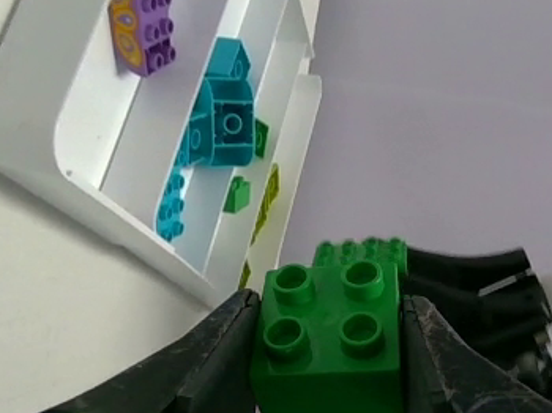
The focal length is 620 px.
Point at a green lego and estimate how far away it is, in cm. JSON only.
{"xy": [325, 366], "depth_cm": 12.1}
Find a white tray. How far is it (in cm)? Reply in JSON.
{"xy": [87, 133], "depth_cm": 33.5}
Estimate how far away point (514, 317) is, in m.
0.393
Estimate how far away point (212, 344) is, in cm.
10.6
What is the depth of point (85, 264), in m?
0.358
